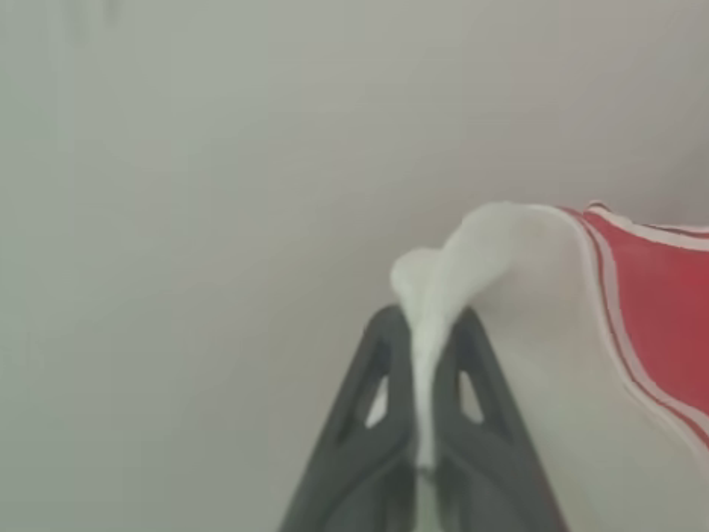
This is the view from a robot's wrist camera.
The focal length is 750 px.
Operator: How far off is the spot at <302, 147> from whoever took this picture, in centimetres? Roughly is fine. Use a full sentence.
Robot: The spot at <302, 147> appears at a camera distance of 29 cm.
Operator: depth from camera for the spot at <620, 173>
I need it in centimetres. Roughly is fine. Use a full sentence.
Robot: The range from the camera to the spot at <620, 173> is 32 cm.
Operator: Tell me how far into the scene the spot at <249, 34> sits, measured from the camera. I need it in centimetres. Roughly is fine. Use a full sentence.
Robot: The spot at <249, 34> sits 26 cm from the camera.
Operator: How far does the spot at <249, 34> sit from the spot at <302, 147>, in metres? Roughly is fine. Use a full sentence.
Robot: The spot at <249, 34> lies at a distance from the spot at <302, 147> of about 0.05 m.
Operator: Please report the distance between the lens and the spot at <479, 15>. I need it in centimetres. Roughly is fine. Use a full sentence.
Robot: Looking through the camera, the spot at <479, 15> is about 27 cm away.
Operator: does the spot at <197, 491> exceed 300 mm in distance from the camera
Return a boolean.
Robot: true
